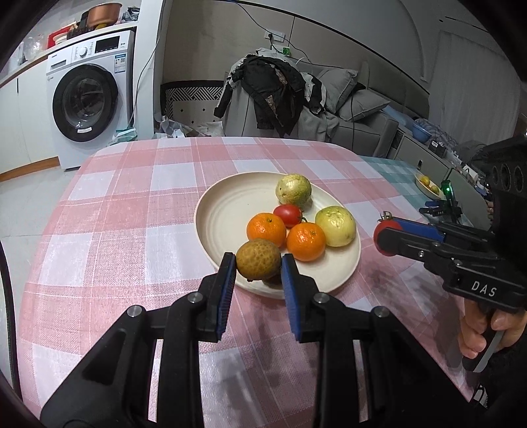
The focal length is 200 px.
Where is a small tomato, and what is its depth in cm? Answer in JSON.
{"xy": [287, 214], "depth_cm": 23.5}
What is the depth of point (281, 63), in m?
0.959
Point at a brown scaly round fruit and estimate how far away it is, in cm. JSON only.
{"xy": [259, 261], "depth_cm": 10.8}
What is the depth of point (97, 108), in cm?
85.5
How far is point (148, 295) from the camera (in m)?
0.153
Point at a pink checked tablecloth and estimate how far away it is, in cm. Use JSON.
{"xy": [131, 230], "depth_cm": 20.4}
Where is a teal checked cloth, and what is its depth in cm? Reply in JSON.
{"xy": [391, 174], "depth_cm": 75.4}
